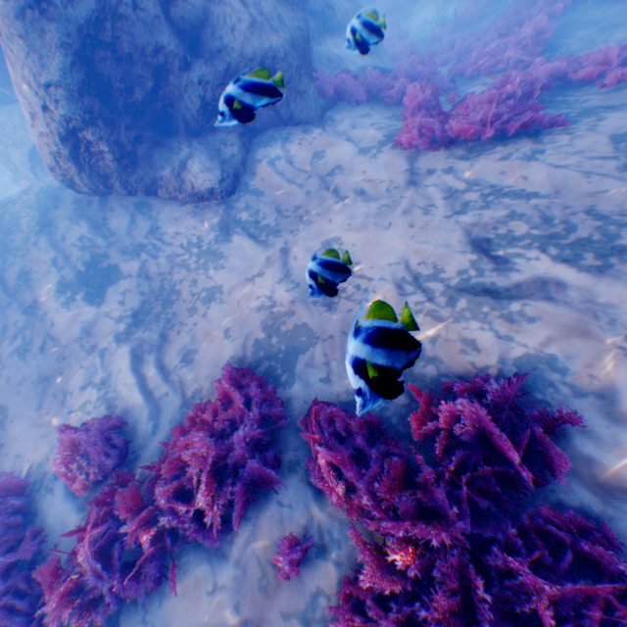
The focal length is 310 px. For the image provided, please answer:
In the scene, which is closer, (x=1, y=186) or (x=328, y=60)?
(x=328, y=60)

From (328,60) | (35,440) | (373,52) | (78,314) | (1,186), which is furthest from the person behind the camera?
(1,186)

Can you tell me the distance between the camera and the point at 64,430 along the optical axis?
483cm

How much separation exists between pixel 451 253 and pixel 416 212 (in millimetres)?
1115

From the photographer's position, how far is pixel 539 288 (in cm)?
371

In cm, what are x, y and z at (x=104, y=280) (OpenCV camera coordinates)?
(-484, -76, 725)

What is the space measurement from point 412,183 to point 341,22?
8.59 meters

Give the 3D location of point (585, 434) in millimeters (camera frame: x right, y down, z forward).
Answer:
(2453, 1091, 2828)

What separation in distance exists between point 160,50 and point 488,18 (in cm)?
1237

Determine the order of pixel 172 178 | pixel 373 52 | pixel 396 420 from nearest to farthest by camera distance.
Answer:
1. pixel 396 420
2. pixel 172 178
3. pixel 373 52

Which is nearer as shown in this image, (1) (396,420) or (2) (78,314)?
(1) (396,420)

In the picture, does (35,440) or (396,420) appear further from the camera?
(35,440)

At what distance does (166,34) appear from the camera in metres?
6.33

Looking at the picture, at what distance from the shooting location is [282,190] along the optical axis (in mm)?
7141

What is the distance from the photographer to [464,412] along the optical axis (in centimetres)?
288

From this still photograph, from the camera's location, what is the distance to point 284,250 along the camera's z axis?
600cm

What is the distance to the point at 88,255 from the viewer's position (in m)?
7.52

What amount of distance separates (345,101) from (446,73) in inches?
150

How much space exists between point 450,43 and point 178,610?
56.8 feet

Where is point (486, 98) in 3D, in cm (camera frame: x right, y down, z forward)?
(341, -425, 619)

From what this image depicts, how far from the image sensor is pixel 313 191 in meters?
6.68

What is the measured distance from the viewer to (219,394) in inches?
167

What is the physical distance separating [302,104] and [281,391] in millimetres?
7213
